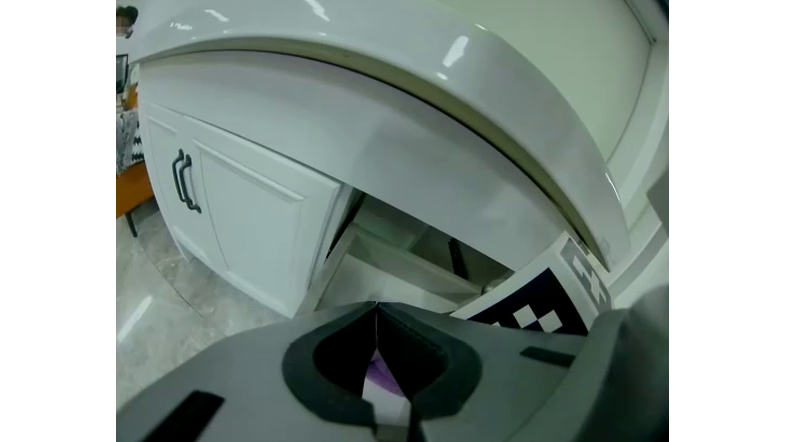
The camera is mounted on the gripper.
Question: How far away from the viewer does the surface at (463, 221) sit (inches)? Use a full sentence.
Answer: As far as I can tell, the surface at (463, 221) is 6.0 inches from the camera.

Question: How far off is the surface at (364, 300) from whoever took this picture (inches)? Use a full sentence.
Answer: The camera is separated from the surface at (364, 300) by 8.3 inches.

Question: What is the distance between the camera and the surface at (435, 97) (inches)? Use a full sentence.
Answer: The range from the camera to the surface at (435, 97) is 3.4 inches.

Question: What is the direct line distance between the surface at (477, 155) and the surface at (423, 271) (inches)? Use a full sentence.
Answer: The distance of the surface at (477, 155) from the surface at (423, 271) is about 7.0 inches.

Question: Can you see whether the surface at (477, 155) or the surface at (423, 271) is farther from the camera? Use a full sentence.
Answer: Depth comparison of the surface at (477, 155) and the surface at (423, 271): the farther is the surface at (423, 271).

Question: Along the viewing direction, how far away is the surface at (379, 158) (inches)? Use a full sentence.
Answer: From the viewpoint of this photo, the surface at (379, 158) is 5.0 inches away.

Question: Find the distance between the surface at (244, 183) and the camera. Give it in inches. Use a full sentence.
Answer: The range from the camera to the surface at (244, 183) is 6.0 inches.

